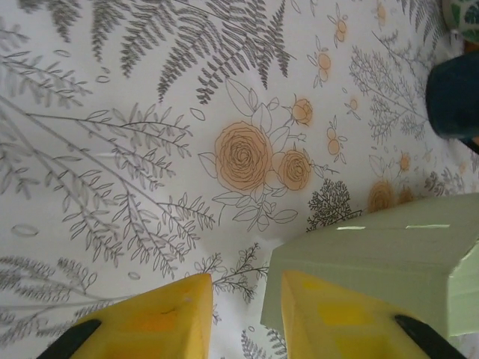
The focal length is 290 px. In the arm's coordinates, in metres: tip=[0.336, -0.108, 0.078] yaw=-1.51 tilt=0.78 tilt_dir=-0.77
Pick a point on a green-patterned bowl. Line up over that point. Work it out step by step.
Green-patterned bowl: pixel (461, 13)
Spot straight below the gripper: (173, 254)
Offset right in the picture ≈ 0.292 m
Offset up in the picture ≈ 0.210 m
Picture right, in the arm's axes = (cos(yaw), sin(yaw)) = (cos(-1.51), sin(-1.51)) = (0.061, -0.998)
Picture up, in the arm's axes = (-sin(yaw), cos(yaw)) = (0.998, 0.061)
Move = offset right * picture right + offset up * picture up = 0.292 * (0.061, -0.998) + 0.210 * (0.998, 0.061) = (0.227, -0.279) m
New position = tip + move = (0.336, -0.108) + (0.227, -0.279) = (0.563, -0.387) m
Distance to move = sqrt(0.227^2 + (-0.279)^2) = 0.360 m
Already lined up (within 0.02 m)? 0.360 >= 0.02, so no
